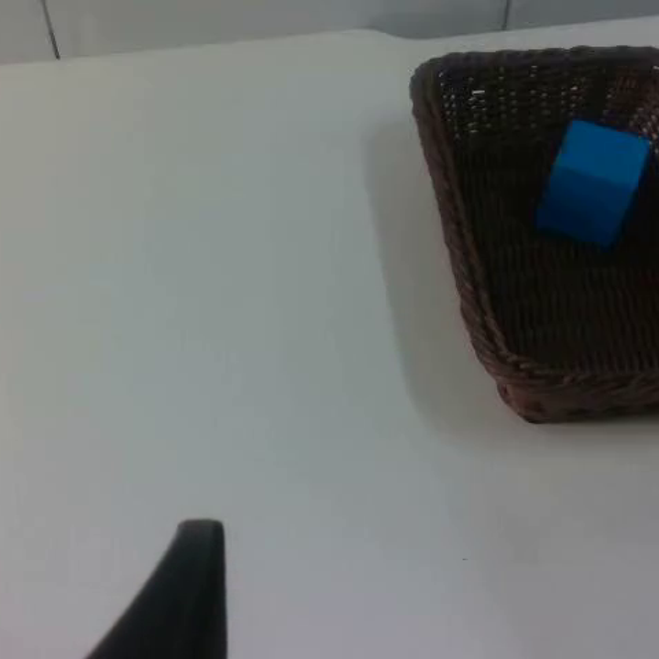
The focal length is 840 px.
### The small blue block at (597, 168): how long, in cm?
6.8 cm.

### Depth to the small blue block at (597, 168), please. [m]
0.503 m.

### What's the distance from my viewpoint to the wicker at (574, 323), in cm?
49.9 cm.

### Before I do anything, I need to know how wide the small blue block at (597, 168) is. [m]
0.047 m.

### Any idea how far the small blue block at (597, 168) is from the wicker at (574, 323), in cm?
9.3 cm.

